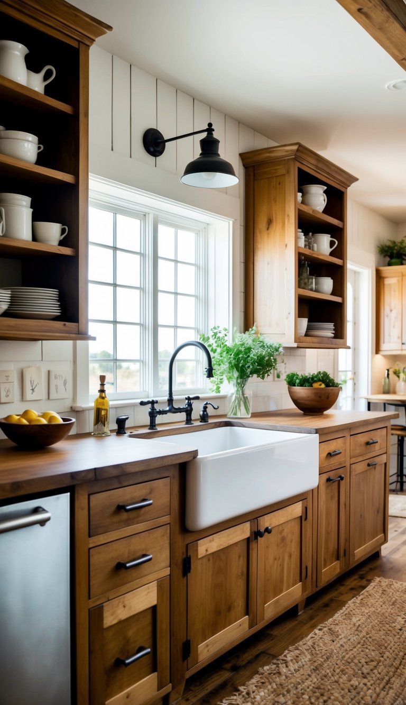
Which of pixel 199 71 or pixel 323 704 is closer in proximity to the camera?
pixel 323 704

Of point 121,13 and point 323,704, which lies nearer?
point 323,704

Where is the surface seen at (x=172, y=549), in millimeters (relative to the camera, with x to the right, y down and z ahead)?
(-103, 655, 1938)

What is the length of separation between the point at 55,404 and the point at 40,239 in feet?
2.32

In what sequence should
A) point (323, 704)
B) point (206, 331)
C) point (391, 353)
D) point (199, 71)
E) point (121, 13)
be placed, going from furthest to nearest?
point (391, 353) > point (206, 331) > point (199, 71) > point (121, 13) > point (323, 704)

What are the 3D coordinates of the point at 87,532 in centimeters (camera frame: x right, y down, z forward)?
(-33, 51, 165)

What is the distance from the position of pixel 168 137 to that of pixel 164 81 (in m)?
0.28

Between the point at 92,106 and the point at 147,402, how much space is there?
1.34 m

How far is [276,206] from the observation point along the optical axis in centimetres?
351

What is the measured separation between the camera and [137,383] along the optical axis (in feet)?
10.0

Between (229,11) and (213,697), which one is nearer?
(213,697)

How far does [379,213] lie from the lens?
19.4 feet

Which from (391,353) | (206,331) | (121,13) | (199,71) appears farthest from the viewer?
(391,353)

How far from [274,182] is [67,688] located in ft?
9.36

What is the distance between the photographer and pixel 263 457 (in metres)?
2.33

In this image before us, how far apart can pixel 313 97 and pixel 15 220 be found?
1.98 metres

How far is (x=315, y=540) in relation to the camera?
9.31 ft

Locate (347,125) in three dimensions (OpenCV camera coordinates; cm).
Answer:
(90, -141, 362)

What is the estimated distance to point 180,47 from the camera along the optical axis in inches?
105

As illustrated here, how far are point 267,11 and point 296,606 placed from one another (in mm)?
2638

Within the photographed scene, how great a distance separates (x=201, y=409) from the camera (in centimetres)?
314

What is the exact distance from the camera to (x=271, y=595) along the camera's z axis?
2.48 metres

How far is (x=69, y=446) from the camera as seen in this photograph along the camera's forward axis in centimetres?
207
